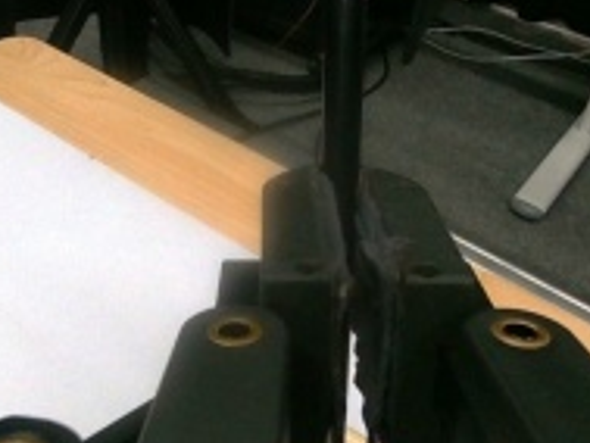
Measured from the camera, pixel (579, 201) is 1.50m away.
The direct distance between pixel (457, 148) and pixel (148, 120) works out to 1.20m.
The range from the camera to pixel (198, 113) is 1.58m.
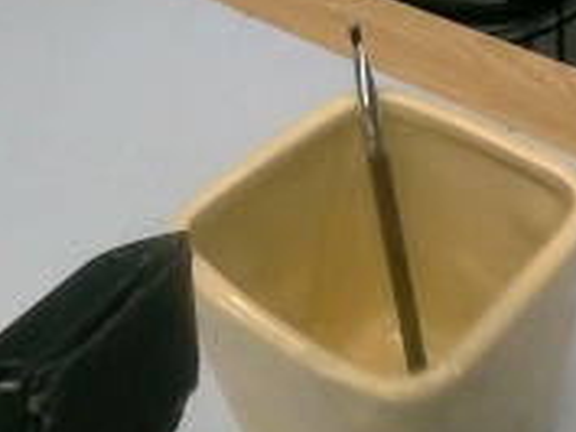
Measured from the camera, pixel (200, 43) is 0.45m away.
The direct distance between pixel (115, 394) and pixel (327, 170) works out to 0.13m.
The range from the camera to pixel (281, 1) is 0.52m.
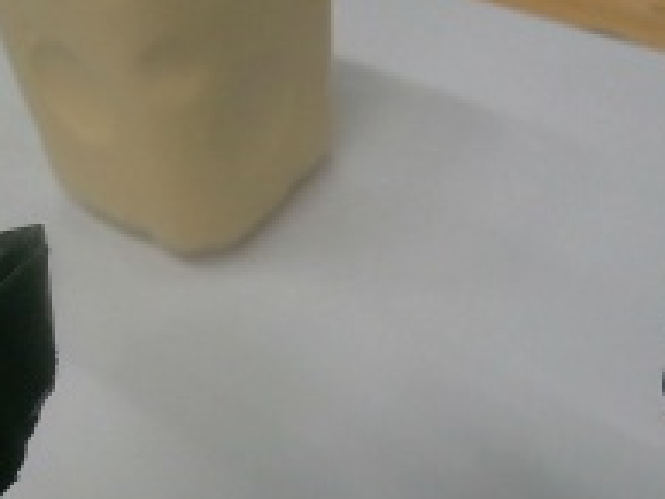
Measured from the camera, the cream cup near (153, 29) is 0.18m away.
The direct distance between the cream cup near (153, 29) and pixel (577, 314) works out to 0.15m.
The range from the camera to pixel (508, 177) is 0.28m.
